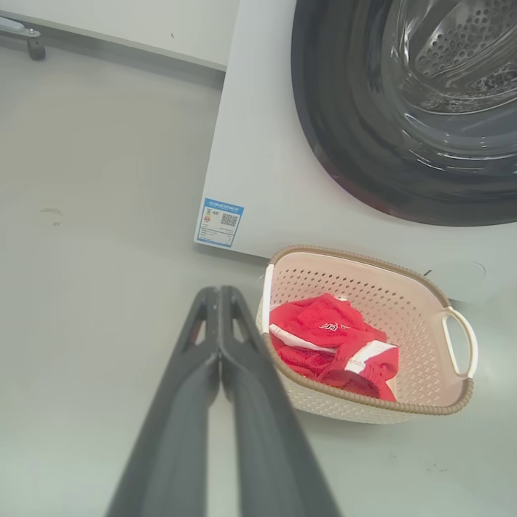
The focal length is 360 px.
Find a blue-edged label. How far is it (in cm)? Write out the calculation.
Location: (220, 217)
Endpoints: (201, 219), (236, 228)
Size in the image = √((236 - 201)² + (228 - 219)²) = 36 px
Real size ≈ 6.5 cm
Depth = focal length · real size / size in the image = 360 · 6.5 / 36 = 65.0 cm
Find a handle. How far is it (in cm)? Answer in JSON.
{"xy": [450, 312], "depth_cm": 53.8}
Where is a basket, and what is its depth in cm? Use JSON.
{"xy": [402, 303], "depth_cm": 61.4}
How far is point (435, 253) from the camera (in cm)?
62.5
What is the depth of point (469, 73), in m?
0.424
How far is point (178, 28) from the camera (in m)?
1.007
